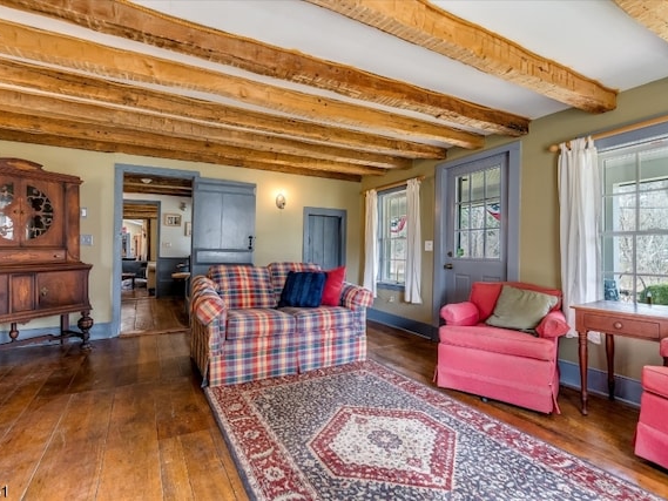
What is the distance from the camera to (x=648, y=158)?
9.11 ft

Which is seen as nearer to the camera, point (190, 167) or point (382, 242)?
point (190, 167)

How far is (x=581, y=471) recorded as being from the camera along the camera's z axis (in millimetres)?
1789

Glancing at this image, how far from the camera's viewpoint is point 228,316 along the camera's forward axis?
9.34ft

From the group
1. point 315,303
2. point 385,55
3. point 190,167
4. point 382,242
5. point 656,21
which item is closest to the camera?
point 656,21

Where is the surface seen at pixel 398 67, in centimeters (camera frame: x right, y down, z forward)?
(44, -125, 240)

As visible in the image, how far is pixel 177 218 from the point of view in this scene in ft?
25.6

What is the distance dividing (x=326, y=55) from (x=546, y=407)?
2734mm

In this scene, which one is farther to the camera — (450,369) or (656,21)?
(450,369)

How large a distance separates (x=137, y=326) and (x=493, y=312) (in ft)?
14.5

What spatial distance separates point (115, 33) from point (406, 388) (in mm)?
2957

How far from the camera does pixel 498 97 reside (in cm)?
293

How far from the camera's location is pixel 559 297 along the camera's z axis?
2.89 m

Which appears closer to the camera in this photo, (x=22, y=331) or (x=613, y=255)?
(x=613, y=255)

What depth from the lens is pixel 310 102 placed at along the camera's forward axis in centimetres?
286

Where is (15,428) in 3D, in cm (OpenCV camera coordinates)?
(-192, 107, 203)

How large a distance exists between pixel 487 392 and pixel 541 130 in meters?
2.42

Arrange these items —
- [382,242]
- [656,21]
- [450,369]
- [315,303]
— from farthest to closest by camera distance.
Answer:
[382,242], [315,303], [450,369], [656,21]

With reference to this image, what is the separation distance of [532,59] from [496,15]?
557 millimetres

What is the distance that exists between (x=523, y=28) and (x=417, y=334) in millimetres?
3527

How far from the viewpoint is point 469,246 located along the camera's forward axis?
4095 millimetres

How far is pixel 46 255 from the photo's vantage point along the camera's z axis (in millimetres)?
3470

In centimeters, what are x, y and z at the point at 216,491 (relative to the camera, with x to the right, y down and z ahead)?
(-54, 110, 157)
